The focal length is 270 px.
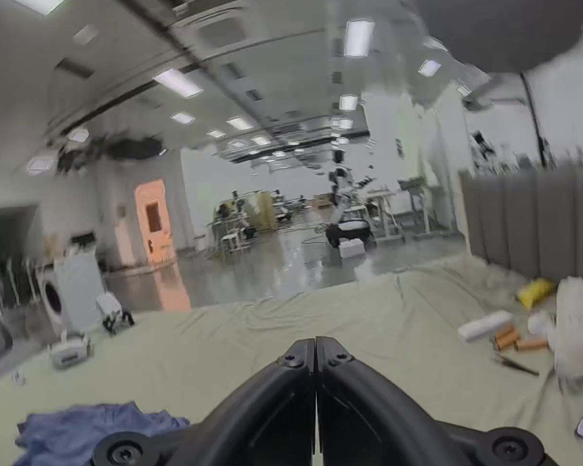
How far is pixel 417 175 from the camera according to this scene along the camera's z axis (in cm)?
359.1

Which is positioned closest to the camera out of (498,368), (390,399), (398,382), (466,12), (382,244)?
(390,399)

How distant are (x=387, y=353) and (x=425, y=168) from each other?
3.65m

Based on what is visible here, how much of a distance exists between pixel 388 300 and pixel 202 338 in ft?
2.28

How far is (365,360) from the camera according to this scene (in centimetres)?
55.5

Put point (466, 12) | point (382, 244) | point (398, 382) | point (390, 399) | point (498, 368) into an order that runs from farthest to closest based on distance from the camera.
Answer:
point (382, 244) → point (466, 12) → point (398, 382) → point (498, 368) → point (390, 399)

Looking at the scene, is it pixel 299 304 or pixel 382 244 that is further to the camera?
pixel 382 244

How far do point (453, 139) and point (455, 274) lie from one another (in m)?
2.45

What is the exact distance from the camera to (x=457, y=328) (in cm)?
51.9

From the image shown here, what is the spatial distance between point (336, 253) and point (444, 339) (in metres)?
3.18

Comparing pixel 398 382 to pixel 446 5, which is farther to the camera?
pixel 446 5

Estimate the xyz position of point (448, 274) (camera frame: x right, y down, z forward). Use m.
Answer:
(0.509, 0.142, 0.789)

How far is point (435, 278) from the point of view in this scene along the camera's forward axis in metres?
0.81

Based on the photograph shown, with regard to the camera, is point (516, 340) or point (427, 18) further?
point (427, 18)

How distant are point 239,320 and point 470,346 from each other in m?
0.85

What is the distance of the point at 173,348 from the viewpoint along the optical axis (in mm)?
944

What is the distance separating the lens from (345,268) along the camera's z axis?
9.822 ft

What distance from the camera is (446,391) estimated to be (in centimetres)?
36.8

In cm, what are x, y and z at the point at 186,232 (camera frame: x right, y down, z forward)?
(-226.1, -0.9, 564.2)

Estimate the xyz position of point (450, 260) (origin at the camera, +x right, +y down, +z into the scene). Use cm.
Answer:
(57.7, 10.7, 88.0)

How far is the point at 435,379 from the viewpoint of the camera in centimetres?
40.8

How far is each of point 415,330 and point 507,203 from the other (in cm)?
54.0

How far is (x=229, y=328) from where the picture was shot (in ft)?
3.29
